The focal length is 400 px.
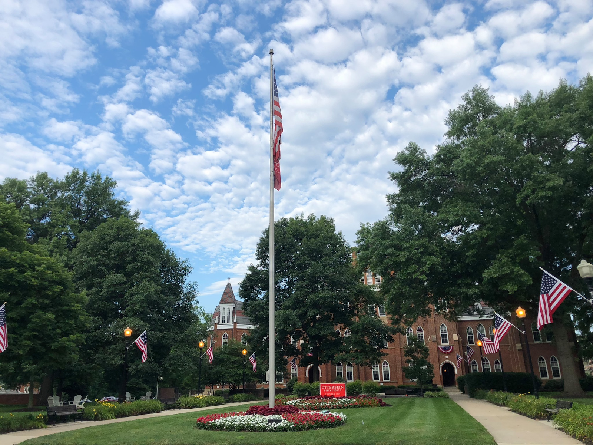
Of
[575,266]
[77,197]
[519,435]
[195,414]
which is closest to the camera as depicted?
[519,435]

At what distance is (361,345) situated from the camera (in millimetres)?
33656

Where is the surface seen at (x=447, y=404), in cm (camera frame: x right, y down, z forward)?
(887, 1070, 2344)

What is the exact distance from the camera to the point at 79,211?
126 ft

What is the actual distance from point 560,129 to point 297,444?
21.4 meters

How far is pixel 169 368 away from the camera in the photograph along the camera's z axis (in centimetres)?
3125

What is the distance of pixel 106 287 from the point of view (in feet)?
96.9

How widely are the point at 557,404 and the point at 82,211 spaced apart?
39.5 m

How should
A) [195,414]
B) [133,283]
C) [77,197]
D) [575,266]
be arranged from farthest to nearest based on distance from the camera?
1. [77,197]
2. [133,283]
3. [575,266]
4. [195,414]

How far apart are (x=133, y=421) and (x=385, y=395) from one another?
965 inches

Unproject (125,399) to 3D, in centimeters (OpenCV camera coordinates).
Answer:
(-1098, 1136, 2552)

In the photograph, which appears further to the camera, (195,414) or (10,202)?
(10,202)

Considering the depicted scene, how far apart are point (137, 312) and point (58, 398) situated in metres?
8.16

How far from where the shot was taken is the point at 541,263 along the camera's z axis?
22656mm

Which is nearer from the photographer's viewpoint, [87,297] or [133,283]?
[87,297]

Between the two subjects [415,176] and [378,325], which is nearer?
[415,176]

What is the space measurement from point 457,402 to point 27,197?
38.3 meters

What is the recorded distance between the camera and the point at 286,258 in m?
38.4

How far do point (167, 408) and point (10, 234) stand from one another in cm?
1388

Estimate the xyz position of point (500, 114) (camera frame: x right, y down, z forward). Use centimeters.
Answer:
(1312, -696, 2566)

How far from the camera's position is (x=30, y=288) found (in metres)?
20.4

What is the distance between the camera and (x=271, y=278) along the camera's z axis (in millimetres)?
14703

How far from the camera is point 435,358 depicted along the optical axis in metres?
50.4
